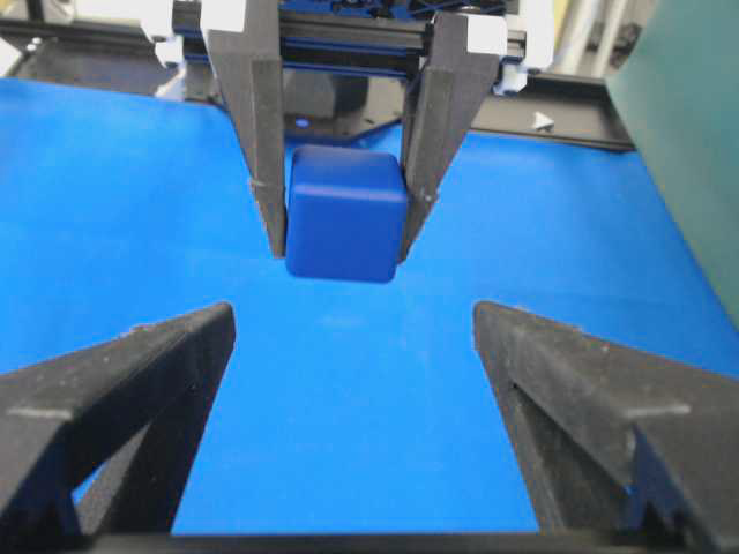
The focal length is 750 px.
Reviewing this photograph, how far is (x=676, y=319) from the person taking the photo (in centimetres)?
61.1

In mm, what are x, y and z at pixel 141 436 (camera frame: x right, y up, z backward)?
(-37, -25, -123)

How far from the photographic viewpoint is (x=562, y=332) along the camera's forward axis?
0.125 meters

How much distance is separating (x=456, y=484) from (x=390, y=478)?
0.136 ft

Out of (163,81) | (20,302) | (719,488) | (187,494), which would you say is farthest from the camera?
(163,81)

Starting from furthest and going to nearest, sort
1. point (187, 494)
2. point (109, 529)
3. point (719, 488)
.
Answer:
point (187, 494) → point (109, 529) → point (719, 488)

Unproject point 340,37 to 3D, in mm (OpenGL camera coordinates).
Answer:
(-8, 79, -238)

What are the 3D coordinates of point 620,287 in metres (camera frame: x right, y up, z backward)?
(0.216, -0.002, -0.631)

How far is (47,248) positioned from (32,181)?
9.1 cm

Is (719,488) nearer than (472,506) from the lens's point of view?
Yes

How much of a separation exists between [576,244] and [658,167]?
17.1 cm

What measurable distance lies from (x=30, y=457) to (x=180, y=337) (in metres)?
0.046

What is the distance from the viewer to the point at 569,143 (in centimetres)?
80.4

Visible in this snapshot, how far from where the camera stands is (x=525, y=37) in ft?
0.788

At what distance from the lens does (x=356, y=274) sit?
24.5cm

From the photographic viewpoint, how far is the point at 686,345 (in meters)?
0.589

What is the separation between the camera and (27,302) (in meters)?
0.517

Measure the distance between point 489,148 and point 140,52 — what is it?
0.397 meters

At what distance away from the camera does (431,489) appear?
0.460 m

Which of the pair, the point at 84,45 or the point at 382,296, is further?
the point at 84,45

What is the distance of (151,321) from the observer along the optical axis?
20.80 inches

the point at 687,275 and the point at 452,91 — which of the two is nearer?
the point at 452,91

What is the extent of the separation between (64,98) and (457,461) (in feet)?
1.714
